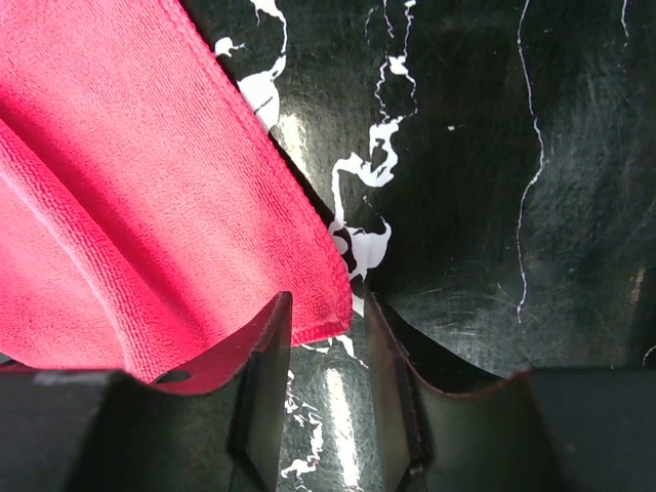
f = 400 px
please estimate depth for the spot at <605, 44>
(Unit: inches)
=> 4.0 in or so.
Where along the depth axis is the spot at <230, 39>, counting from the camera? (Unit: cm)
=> Roughly 12.7 cm.
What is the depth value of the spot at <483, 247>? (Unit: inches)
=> Looks like 5.2 in.
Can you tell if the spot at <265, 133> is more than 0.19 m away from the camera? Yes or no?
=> no
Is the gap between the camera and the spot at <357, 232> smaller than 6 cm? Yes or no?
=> no
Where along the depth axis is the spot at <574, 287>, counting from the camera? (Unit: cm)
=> Depth: 13.0 cm.
